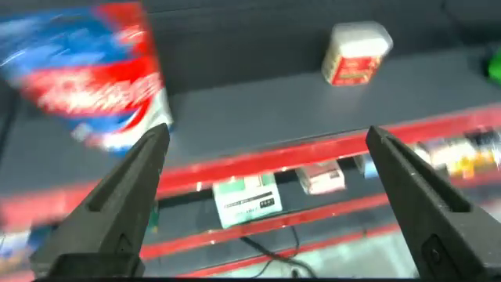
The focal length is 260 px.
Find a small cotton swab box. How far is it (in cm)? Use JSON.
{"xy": [356, 53], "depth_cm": 38.6}
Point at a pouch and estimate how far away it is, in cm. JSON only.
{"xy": [93, 86], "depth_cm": 28.8}
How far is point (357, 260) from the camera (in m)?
1.12
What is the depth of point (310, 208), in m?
0.73
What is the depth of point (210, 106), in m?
0.42
